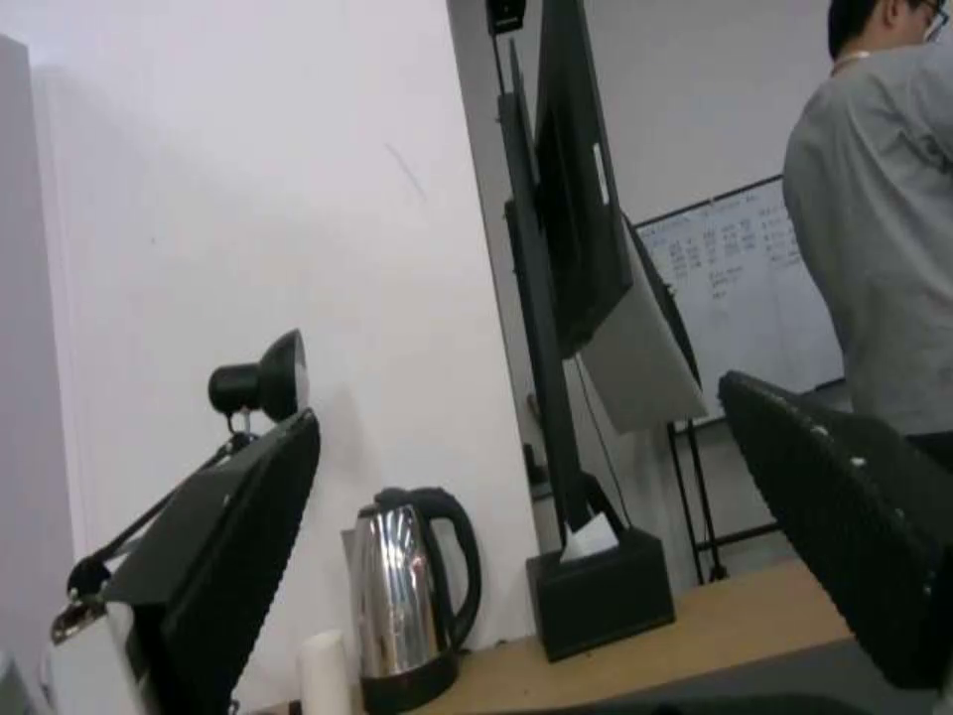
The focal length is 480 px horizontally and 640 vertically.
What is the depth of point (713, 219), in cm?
267.5
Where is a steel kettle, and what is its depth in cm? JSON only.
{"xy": [412, 634], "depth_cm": 69.2}
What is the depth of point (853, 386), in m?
1.19
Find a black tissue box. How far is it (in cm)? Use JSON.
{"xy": [607, 597], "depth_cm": 71.7}
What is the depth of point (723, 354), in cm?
264.2
